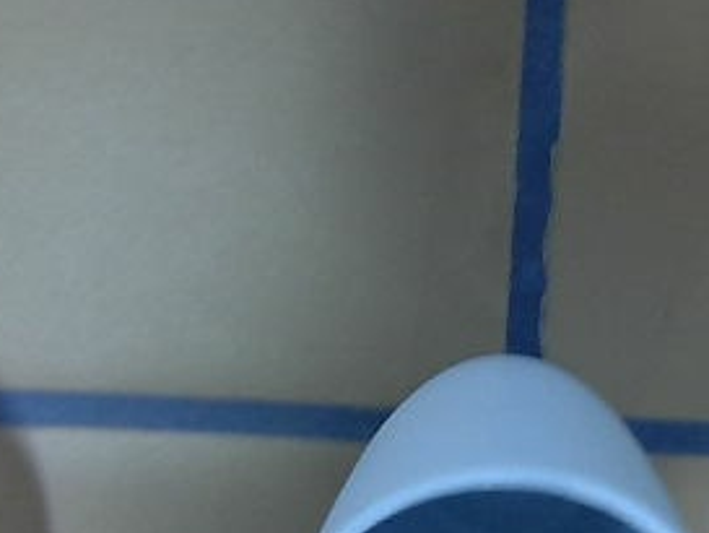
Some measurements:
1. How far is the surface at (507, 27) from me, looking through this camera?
27.7 centimeters from the camera.
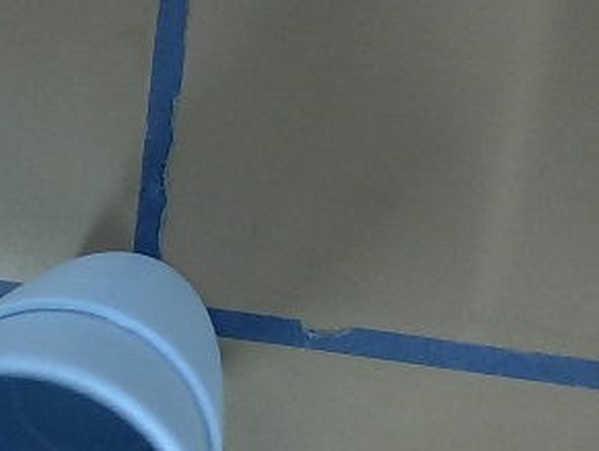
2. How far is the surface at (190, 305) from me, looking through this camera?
29.2 centimeters from the camera.
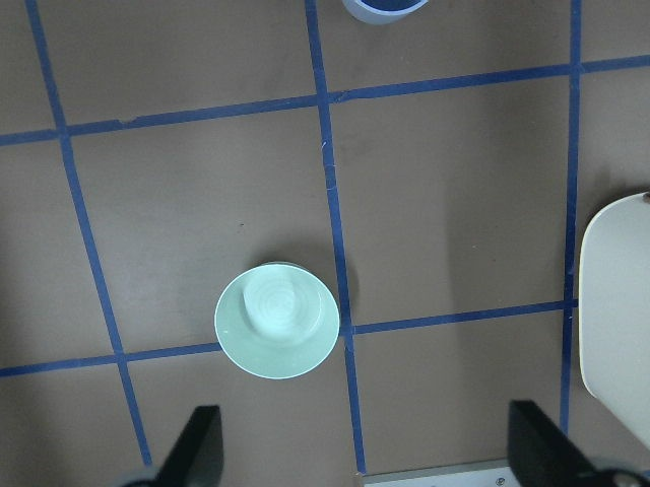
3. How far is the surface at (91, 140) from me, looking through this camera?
44.1 centimeters from the camera.
